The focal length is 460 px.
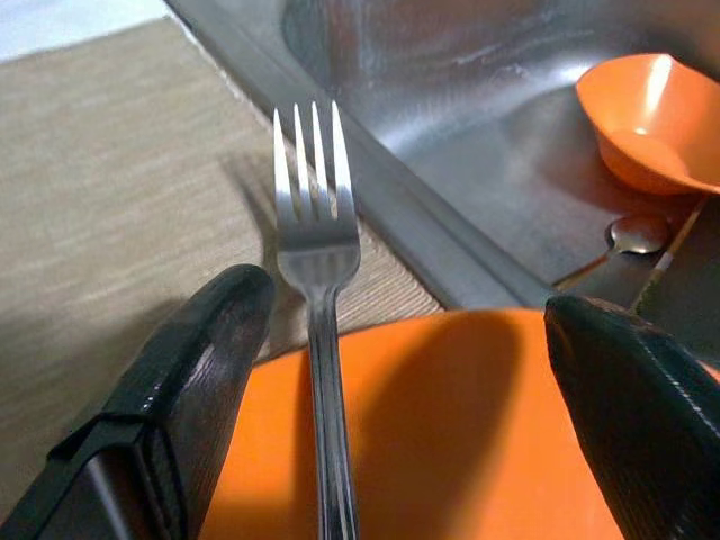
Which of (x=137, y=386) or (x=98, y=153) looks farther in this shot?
(x=98, y=153)

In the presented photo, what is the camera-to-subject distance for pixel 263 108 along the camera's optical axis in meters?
0.211

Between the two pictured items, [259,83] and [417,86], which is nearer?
[259,83]

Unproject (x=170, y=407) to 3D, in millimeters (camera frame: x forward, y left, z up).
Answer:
(63, 26, -19)

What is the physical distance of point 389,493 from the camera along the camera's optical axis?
0.101 m

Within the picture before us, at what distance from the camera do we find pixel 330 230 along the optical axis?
0.151m

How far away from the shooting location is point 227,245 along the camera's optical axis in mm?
162

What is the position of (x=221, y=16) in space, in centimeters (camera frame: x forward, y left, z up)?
(26.2, 7.9, 15.0)

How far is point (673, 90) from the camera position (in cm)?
46.5

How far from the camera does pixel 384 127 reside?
1.433ft

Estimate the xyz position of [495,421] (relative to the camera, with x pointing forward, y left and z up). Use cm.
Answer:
(10.7, -3.3, -3.6)

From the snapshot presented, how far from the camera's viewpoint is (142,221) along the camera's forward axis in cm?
17.0

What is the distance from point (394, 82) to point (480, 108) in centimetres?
11.7

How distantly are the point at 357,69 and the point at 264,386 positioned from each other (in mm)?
333

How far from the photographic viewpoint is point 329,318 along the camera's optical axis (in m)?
0.122

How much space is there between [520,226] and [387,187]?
0.866ft

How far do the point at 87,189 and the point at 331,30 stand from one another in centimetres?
23.1

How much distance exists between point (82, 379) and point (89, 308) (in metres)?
0.025

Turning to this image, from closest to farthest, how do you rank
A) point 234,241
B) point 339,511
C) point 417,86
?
1. point 339,511
2. point 234,241
3. point 417,86

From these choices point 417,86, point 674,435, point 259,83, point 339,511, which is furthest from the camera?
point 417,86

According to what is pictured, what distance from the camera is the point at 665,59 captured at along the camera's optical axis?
1.529 ft

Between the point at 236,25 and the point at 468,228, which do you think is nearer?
the point at 468,228

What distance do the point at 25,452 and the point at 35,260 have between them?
70mm
